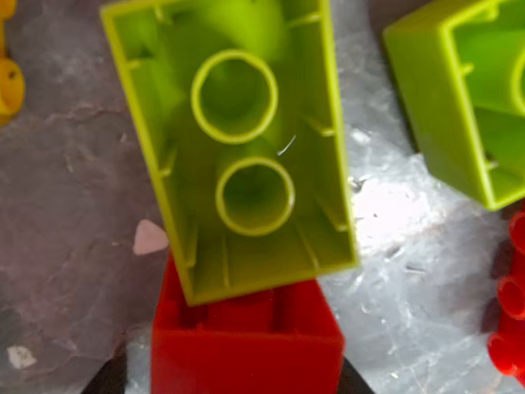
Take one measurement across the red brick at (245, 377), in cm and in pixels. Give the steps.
Physical size: about 3.1 cm
Opposite edges: (150, 376), (339, 378)
Size in pixels = sqrt((339 - 150)^2 + (378 - 376)^2) = 189 px
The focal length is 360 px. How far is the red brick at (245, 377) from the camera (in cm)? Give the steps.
Depth = focal length * physical size / size in pixels = 360 * 3.1 / 189 = 5.9 cm
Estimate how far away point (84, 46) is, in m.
0.073
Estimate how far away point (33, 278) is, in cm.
8.8
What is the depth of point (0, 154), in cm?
7.8
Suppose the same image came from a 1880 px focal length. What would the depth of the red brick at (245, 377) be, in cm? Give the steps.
Depth = focal length * physical size / size in pixels = 1880 * 3.1 / 189 = 30.8 cm
